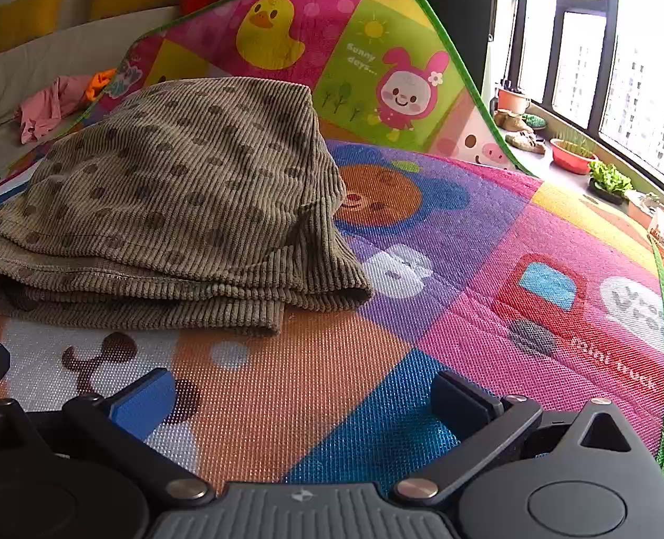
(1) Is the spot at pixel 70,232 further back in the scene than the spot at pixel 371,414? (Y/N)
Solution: Y
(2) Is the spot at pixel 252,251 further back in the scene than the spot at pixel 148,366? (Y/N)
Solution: Y
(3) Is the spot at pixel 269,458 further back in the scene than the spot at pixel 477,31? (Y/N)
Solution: N
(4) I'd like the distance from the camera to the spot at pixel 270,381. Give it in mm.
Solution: 154 millimetres
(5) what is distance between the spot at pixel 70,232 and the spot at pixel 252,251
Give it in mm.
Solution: 100 millimetres
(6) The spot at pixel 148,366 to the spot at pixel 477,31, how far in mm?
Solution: 1194 millimetres
